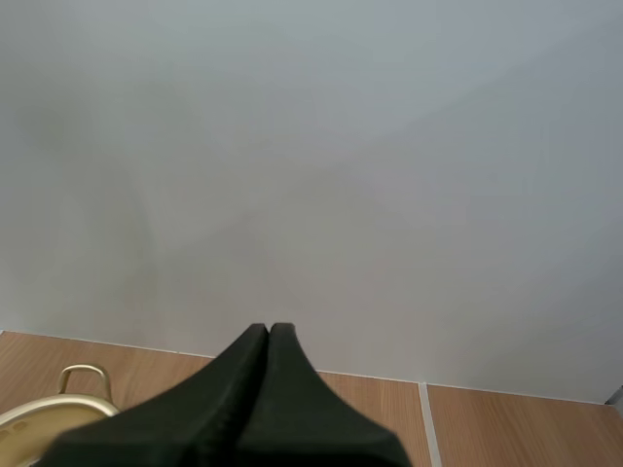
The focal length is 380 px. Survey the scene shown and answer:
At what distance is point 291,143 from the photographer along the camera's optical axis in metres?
0.338

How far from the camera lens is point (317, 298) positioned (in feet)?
1.471

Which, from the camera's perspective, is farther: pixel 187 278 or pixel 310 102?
pixel 187 278

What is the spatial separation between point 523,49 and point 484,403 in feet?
1.442

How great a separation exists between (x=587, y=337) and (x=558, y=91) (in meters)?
0.313

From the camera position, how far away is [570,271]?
396 mm

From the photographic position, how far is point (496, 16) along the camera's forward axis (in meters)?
0.271

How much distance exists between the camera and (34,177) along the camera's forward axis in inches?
15.05

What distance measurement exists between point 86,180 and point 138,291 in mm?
156

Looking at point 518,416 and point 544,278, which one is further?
point 518,416

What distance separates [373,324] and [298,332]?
0.097m

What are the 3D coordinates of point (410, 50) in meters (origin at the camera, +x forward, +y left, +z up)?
(0.287, -0.074, 0.144)

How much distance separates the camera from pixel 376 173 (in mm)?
348

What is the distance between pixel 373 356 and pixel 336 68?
1.194 feet

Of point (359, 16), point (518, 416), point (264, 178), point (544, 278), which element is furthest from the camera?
point (518, 416)

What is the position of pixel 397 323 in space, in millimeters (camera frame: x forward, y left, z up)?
(463, -103, -106)

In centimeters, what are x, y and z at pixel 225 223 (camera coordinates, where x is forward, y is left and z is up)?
(39.6, 9.3, 1.5)

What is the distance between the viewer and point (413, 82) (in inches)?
11.82

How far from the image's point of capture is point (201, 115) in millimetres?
329

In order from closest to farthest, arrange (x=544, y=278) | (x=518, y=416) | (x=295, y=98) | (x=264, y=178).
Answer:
1. (x=295, y=98)
2. (x=264, y=178)
3. (x=544, y=278)
4. (x=518, y=416)

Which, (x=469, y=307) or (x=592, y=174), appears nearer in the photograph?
(x=592, y=174)

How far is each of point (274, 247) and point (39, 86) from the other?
25.7cm

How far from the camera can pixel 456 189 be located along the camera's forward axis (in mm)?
351
